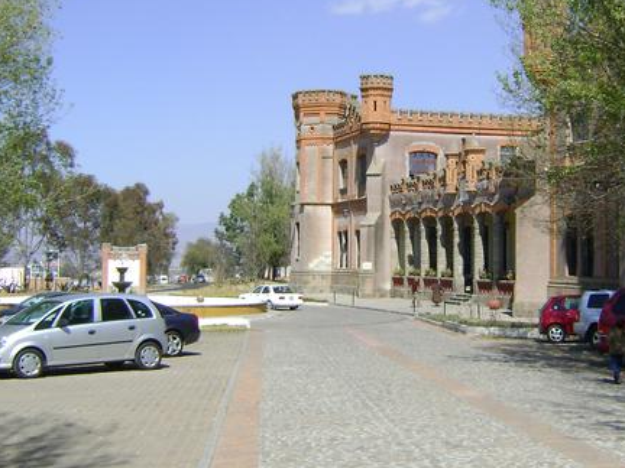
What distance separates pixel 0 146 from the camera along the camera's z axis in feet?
101

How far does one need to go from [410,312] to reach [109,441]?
1328 inches

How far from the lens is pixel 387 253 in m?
63.2

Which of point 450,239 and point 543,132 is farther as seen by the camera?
point 450,239

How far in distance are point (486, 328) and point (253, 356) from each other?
1105 centimetres

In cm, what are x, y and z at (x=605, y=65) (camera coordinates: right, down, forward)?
(568, -327, 1986)

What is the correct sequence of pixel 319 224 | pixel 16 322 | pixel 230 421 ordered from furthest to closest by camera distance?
pixel 319 224 > pixel 16 322 > pixel 230 421

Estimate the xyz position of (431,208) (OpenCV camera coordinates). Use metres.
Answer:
(6.48, -1.37, 56.64)

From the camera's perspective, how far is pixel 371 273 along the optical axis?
6531cm

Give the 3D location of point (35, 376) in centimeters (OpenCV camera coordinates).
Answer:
(-536, 276, 2122)

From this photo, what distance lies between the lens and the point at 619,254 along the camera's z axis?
37.1m

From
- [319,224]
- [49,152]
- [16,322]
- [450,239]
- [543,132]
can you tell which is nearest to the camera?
[16,322]

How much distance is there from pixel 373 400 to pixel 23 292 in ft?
152

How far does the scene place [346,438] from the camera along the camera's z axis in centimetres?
1254

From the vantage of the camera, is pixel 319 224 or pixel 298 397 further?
pixel 319 224

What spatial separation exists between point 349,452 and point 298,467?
3.01 ft

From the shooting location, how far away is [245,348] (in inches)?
1097

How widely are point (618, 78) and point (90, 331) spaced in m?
11.6

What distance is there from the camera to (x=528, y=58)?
23.6 metres

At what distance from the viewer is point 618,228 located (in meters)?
24.3

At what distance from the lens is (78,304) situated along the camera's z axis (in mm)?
22024

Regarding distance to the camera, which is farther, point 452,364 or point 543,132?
point 543,132

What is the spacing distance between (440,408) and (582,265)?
89.5 ft
